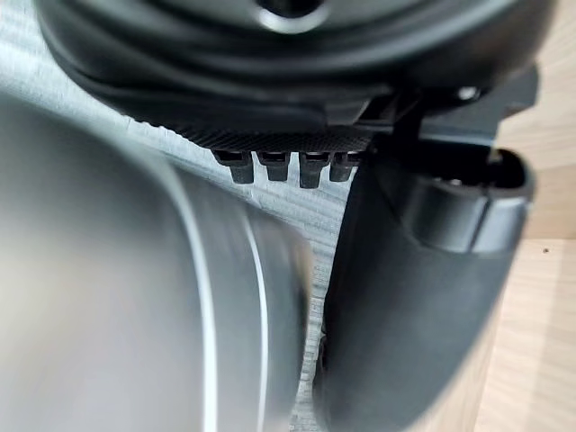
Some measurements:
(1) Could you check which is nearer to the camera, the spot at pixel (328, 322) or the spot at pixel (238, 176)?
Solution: the spot at pixel (328, 322)
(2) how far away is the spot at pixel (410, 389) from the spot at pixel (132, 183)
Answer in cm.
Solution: 8.3 cm
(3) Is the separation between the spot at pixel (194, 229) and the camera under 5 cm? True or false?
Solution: false
